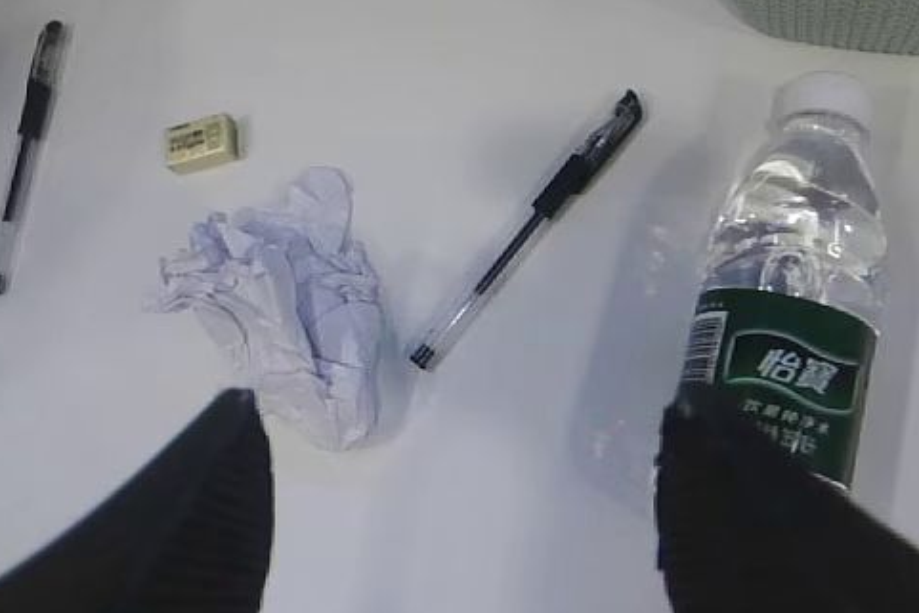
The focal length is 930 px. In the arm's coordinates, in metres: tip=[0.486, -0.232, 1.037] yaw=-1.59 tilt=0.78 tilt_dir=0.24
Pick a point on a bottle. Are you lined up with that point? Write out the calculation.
Bottle: pixel (791, 291)
Going straight down, the gripper lands at: (614, 490)
Error right in the picture ≈ 0.067 m
Error up in the picture ≈ 0.059 m
Picture right, in the arm's axes = (cos(yaw), sin(yaw)) = (cos(-1.59), sin(-1.59)) = (-0.019, -1.000)
Picture up, in the arm's axes = (-sin(yaw), cos(yaw)) = (1.000, -0.019)
Move = error right × picture right + error up × picture up = 0.067 × (-0.019, -1.000) + 0.059 × (1.000, -0.019) = (0.058, -0.068) m
Target = tip + move = (0.486, -0.232) + (0.058, -0.068) = (0.544, -0.300) m
Distance to move = √(0.058² + (-0.068)²) = 0.089 m
Lined up (within 0.02 m)? 0.089 ≥ 0.02, so no
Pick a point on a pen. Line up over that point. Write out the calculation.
Pen: pixel (597, 151)
Going straight down, the gripper lands at: (614, 490)
Error right in the picture ≈ 0.002 m
Error up in the picture ≈ 0.139 m
Picture right, in the arm's axes = (cos(yaw), sin(yaw)) = (cos(-1.59), sin(-1.59)) = (-0.019, -1.000)
Picture up, in the arm's axes = (-sin(yaw), cos(yaw)) = (1.000, -0.019)
Move = error right × picture right + error up × picture up = 0.002 × (-0.019, -1.000) + 0.139 × (1.000, -0.019) = (0.139, -0.005) m
Target = tip + move = (0.486, -0.232) + (0.139, -0.005) = (0.625, -0.237) m
Distance to move = √(0.139² + (-0.005)²) = 0.139 m
Lined up to begin with (within 0.02 m)? 0.139 ≥ 0.02, so no
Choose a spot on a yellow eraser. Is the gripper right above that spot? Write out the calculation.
Yellow eraser: pixel (197, 146)
Going straight down, the gripper lands at: (614, 490)
Error right in the picture ≈ -0.187 m
Error up in the picture ≈ 0.163 m
Picture right, in the arm's axes = (cos(yaw), sin(yaw)) = (cos(-1.59), sin(-1.59)) = (-0.019, -1.000)
Picture up, in the arm's axes = (-sin(yaw), cos(yaw)) = (1.000, -0.019)
Move = error right × picture right + error up × picture up = -0.187 × (-0.019, -1.000) + 0.163 × (1.000, -0.019) = (0.167, 0.184) m
Target = tip + move = (0.486, -0.232) + (0.167, 0.184) = (0.653, -0.048) m
Distance to move = √(0.167² + 0.184²) = 0.248 m
Lined up (within 0.02 m)? 0.248 ≥ 0.02, so no
